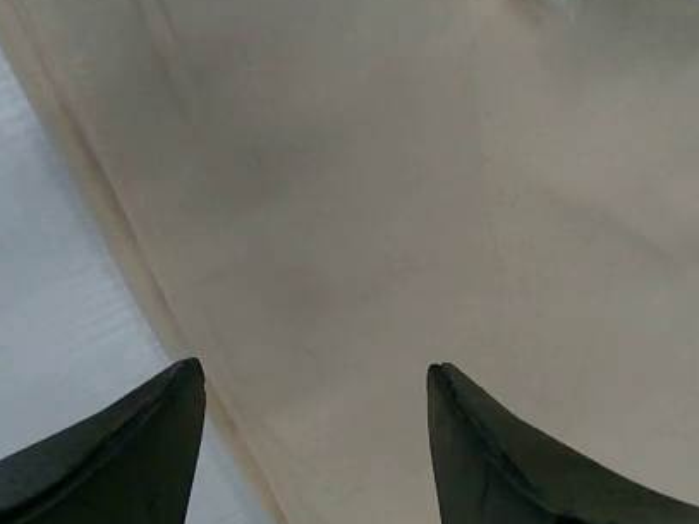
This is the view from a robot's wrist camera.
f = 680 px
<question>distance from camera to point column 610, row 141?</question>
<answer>25.0 cm</answer>
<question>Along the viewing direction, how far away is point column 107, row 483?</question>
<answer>8.8 cm</answer>
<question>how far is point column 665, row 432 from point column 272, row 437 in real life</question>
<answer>18.2 cm</answer>
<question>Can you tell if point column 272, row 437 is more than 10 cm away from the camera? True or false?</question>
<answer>True</answer>
